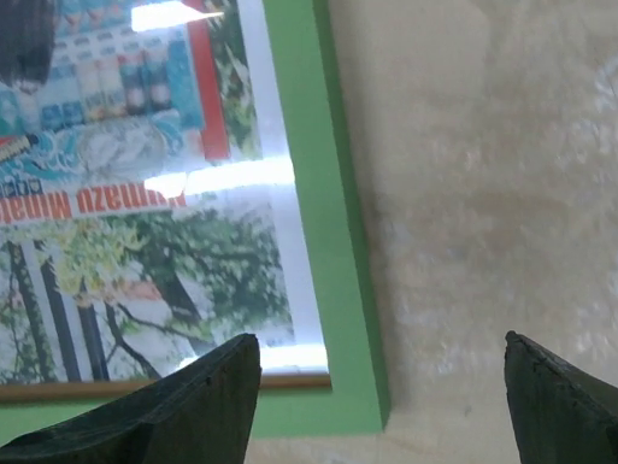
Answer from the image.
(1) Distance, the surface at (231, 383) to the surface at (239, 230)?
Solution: 13.1 cm
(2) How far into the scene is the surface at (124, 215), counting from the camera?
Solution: 26.6 cm
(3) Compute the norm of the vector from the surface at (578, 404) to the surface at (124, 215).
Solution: 22.9 cm
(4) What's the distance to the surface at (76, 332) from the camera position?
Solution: 28.9 cm
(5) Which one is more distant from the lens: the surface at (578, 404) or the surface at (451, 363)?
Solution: the surface at (451, 363)
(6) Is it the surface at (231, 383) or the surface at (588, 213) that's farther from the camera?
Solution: the surface at (588, 213)
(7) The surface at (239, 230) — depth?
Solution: 24.6 cm
